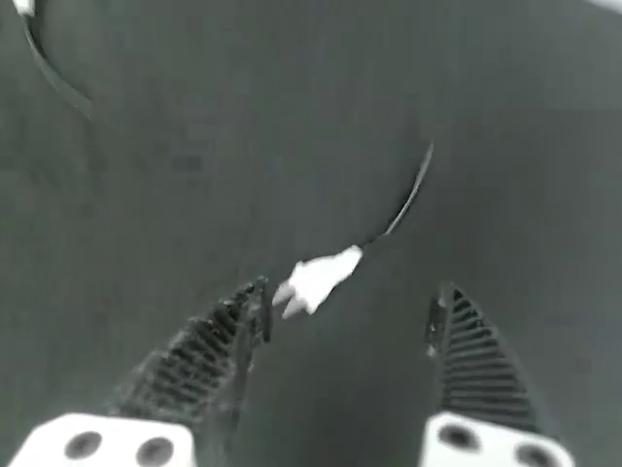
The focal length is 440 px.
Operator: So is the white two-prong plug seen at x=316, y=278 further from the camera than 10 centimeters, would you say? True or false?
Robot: True
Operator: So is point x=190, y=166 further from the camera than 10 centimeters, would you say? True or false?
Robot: True
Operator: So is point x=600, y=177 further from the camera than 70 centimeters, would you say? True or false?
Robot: False
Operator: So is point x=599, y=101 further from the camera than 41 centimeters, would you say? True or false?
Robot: False
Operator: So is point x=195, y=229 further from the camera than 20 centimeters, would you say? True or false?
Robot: True
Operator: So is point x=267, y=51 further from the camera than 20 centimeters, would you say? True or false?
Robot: True
